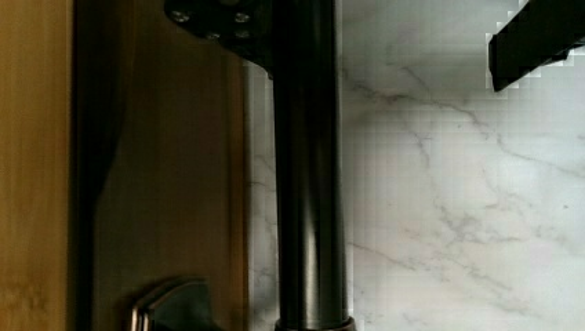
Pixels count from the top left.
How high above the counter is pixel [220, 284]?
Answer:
Its height is 0.037 metres.
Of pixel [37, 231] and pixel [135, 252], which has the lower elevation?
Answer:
Pixel [135, 252] is lower.
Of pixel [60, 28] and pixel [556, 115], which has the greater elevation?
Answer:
Pixel [60, 28] is higher.
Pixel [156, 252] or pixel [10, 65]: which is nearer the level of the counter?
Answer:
Pixel [156, 252] is lower.
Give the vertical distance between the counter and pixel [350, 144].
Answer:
It's 0.000 metres up.
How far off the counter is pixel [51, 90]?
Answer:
It's 0.128 metres up.
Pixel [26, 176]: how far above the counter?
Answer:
It's 0.128 metres up.
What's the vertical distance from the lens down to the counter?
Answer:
It's 0.211 metres up.
